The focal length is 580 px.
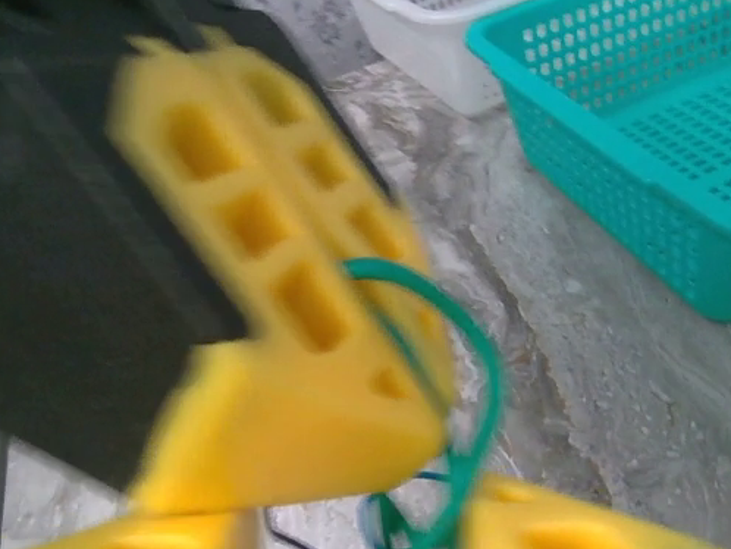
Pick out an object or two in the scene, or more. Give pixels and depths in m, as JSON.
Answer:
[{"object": "teal basket", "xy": [636, 148], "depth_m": 0.272}]

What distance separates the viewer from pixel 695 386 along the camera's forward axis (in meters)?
0.298

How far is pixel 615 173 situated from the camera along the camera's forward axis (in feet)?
1.014

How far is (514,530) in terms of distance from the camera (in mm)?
70

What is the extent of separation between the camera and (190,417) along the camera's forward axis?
0.200 ft

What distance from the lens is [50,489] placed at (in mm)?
323

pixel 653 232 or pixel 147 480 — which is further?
pixel 653 232

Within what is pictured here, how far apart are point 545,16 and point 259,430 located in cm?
41.2

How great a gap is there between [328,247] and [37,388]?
41mm

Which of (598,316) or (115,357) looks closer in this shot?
(115,357)

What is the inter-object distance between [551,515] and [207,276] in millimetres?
52

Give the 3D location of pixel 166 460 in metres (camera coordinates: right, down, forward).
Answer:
(-0.023, 0.022, 0.065)

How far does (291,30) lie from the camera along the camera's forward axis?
0.615 metres

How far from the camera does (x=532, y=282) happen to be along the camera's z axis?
364 mm

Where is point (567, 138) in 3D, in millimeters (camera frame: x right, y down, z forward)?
(117, -79, 338)

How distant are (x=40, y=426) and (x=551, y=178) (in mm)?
388

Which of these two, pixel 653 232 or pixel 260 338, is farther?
pixel 653 232

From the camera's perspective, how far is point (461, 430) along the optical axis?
304 mm
